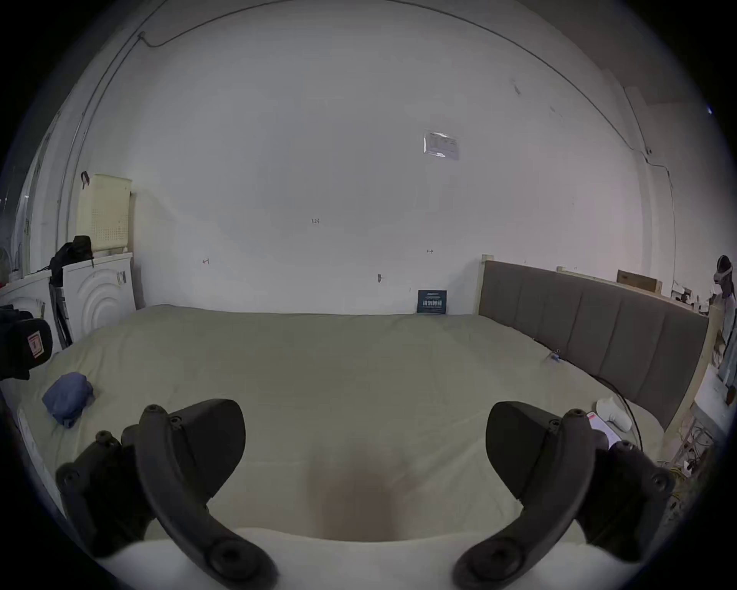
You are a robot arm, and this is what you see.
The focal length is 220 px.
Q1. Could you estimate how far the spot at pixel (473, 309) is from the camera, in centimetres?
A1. 123.9

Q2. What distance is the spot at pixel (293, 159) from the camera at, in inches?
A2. 36.6

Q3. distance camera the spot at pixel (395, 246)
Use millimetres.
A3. 1103

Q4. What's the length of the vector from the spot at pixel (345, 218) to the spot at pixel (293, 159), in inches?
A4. 16.7

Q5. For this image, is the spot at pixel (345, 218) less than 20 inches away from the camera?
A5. Nope

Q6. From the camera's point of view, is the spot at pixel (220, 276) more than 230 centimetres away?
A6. Nope

